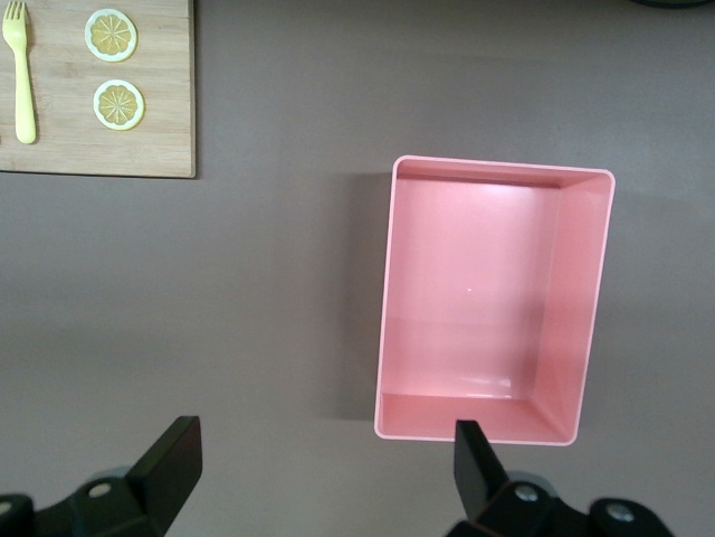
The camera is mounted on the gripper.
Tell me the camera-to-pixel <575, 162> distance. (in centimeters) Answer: 55.9 cm.
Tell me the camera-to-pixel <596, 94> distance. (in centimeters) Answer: 54.6 cm.
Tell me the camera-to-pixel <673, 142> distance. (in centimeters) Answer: 55.7 cm.
